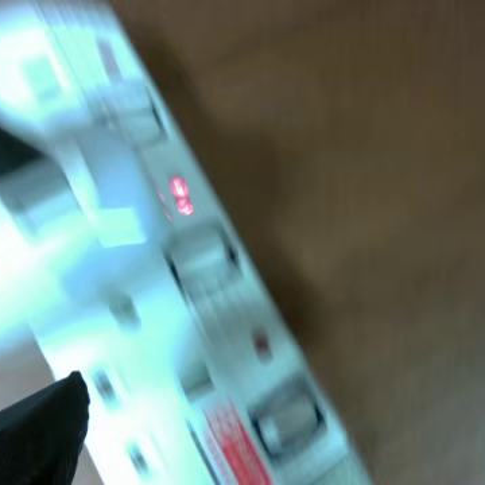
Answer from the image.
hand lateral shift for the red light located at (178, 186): left 39 mm
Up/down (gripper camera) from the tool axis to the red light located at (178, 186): up
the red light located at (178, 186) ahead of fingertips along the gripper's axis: 62 mm
